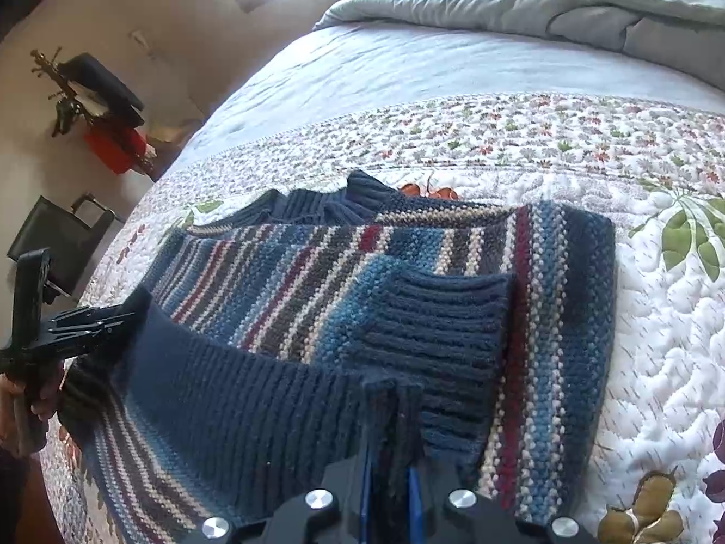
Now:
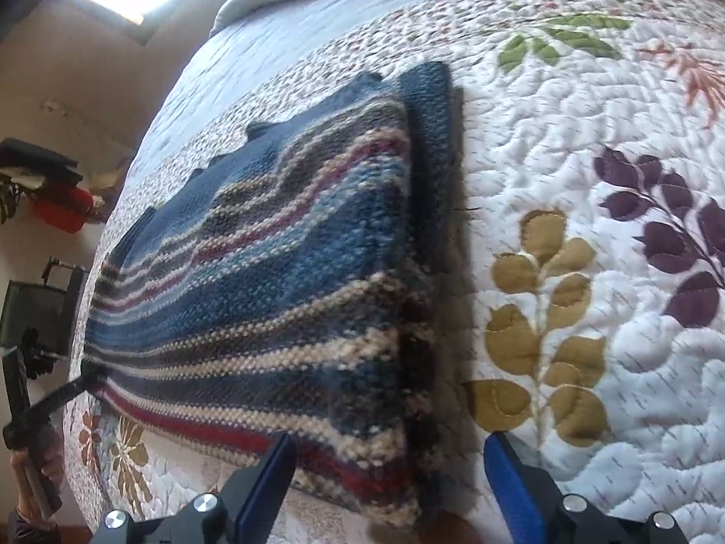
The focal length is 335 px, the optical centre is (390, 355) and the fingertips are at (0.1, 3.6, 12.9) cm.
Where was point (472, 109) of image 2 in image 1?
[629, 304]
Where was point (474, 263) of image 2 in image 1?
[587, 508]
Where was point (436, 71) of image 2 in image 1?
[604, 236]
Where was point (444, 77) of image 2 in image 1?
[611, 247]
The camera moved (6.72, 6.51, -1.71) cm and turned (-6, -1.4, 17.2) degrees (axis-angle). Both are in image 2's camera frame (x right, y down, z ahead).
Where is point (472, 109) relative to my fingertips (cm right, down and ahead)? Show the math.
In image 1: (629, 304)
Lens distortion: too large to triangulate
Estimated depth ≈ 15.2 cm
Right of the camera ≈ 4.7 cm
Down from the camera ≈ -14.3 cm
From the fingertips = (right, down, depth) - fingertips = (4.7, -14.3, 15.2) - (0.1, 3.6, 12.9) = (4.6, -17.9, 2.3) cm
Between the fingers? no
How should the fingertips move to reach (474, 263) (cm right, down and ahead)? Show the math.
In image 1: (587, 508)
Lens distortion: too large to triangulate
Estimated depth ≈ 13.5 cm
Right of the camera ≈ 3.6 cm
Down from the camera ≈ -3.9 cm
From the fingertips = (right, down, depth) - fingertips = (3.6, -3.9, 13.5) - (0.1, 3.6, 12.9) = (3.5, -7.5, 0.6) cm
Between the fingers? no
